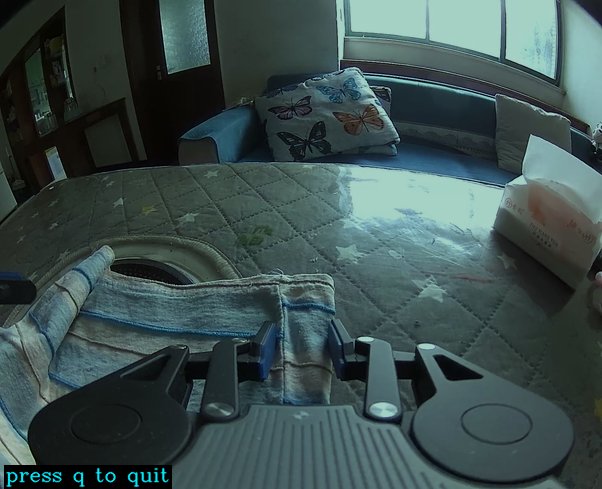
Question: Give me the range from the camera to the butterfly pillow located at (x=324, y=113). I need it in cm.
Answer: 116.2 centimetres

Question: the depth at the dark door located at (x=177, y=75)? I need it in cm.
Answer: 170.4 centimetres

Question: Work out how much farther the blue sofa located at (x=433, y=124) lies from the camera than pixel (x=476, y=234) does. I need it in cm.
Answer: 109.1 centimetres

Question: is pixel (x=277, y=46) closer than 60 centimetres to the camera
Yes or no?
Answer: no

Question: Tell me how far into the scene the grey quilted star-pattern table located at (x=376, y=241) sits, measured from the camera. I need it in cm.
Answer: 23.8 centimetres

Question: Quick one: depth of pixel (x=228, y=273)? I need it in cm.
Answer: 21.9 centimetres

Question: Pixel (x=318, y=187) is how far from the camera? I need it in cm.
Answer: 31.6 centimetres

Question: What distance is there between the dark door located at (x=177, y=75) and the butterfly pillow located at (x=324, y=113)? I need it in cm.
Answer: 145.3 centimetres

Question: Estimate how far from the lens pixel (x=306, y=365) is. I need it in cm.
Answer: 14.7 centimetres

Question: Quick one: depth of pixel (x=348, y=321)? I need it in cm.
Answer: 17.8 centimetres

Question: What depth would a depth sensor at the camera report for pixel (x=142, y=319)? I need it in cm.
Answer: 17.8 centimetres

